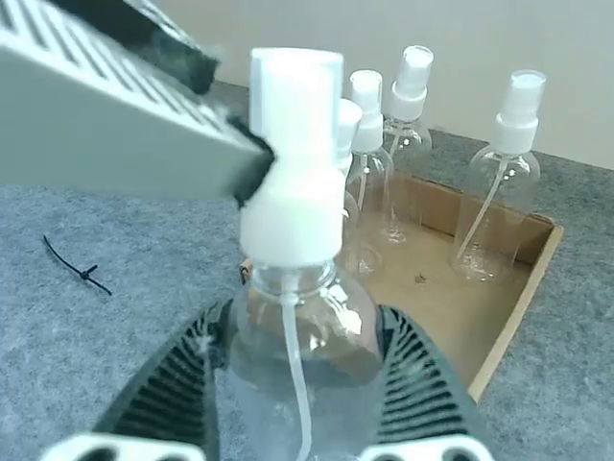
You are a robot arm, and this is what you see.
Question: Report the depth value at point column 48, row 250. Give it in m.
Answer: 0.356 m

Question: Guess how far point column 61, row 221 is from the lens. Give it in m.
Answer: 0.385 m

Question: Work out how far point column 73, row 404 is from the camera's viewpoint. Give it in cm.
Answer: 24.8 cm

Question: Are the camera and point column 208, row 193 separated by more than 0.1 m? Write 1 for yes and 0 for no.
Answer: 0

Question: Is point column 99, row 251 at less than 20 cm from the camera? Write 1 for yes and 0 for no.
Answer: 0

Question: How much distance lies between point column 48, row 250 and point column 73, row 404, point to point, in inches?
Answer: 6.3 in

